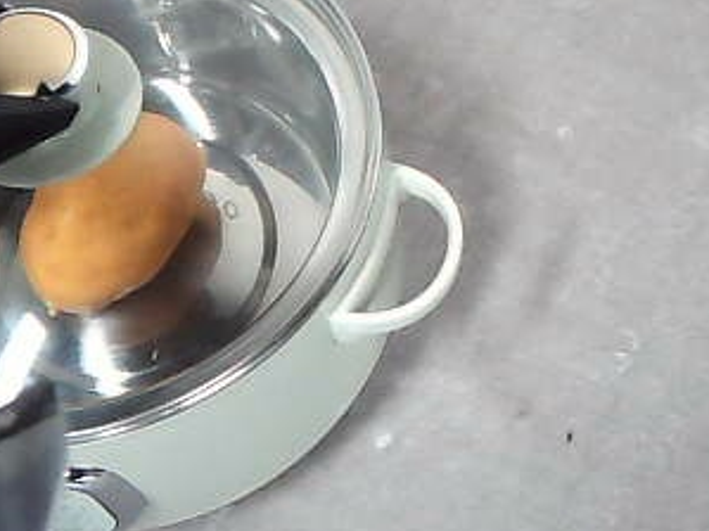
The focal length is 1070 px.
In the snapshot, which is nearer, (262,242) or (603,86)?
(262,242)

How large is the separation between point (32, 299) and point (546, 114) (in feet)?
0.907

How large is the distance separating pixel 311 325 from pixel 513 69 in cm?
25.6

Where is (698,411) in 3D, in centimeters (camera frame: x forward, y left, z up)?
(49.2, -16.0, -6.8)

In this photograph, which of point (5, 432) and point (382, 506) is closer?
point (5, 432)

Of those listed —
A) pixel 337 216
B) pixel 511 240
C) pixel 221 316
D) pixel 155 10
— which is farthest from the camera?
pixel 511 240

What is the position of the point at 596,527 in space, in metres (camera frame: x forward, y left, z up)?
(0.474, -0.107, -0.116)

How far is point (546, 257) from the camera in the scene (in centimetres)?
53.2

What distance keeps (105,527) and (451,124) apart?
272mm

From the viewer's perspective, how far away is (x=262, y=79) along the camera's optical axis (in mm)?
475

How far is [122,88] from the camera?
0.389m

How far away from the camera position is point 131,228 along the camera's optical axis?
1.446ft

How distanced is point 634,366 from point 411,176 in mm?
162

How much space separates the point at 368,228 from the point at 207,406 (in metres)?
0.087

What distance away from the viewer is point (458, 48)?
592mm

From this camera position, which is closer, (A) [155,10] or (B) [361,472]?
(A) [155,10]

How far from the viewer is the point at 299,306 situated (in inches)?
14.99

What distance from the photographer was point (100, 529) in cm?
42.2

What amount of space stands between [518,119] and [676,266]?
0.116 meters

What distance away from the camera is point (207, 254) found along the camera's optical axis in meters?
0.499

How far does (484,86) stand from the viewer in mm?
580

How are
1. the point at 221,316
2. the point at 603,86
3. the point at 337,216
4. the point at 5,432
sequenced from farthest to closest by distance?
the point at 603,86 → the point at 221,316 → the point at 337,216 → the point at 5,432

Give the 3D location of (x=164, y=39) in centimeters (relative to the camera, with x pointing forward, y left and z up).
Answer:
(46.9, 8.3, 9.9)
